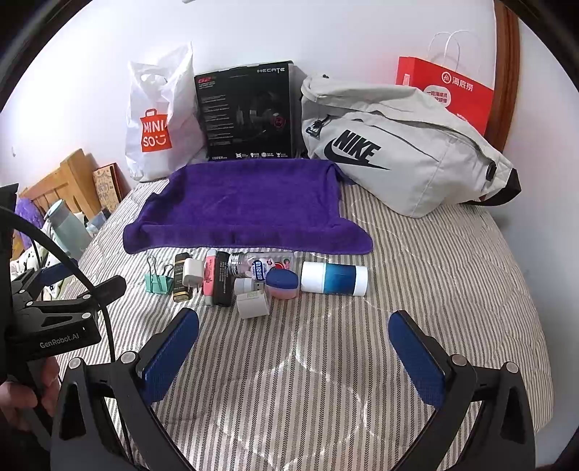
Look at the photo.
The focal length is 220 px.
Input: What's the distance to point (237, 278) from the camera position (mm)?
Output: Maybe 262 millimetres.
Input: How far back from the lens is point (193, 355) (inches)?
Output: About 8.3 inches.
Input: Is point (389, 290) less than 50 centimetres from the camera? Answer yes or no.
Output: yes
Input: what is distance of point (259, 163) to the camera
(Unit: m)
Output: Depth: 0.430 metres.
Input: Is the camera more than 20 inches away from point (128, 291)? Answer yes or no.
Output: no
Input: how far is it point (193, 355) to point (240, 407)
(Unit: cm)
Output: The distance is about 7.9 centimetres.
